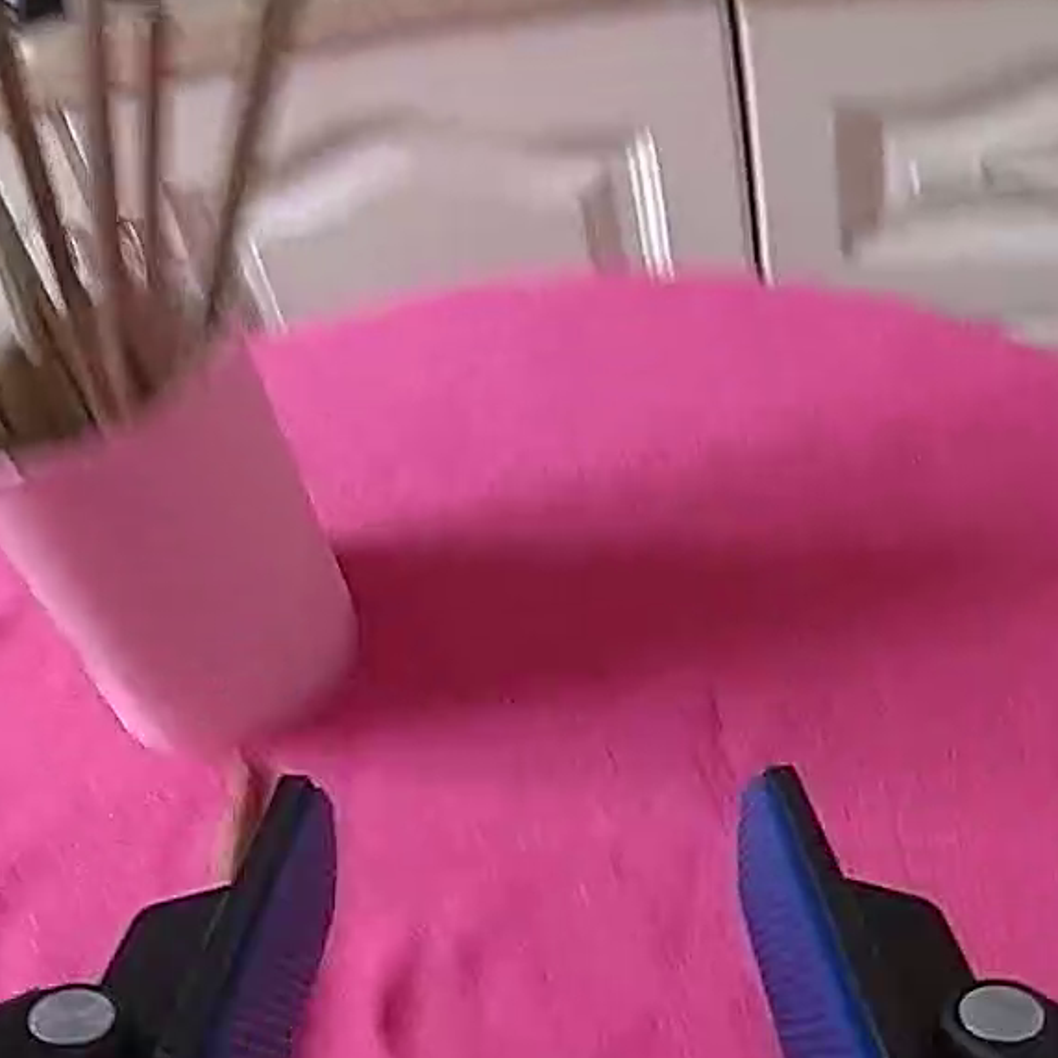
- Would you need to subtract from the pink cup at column 174, row 552's x-coordinate to reach the centre's x?
= no
- If the arm reached for the image centre instead of the pink cup at column 174, row 552, which way would it be off from the pink cup at column 174, row 552, right or left?
= right
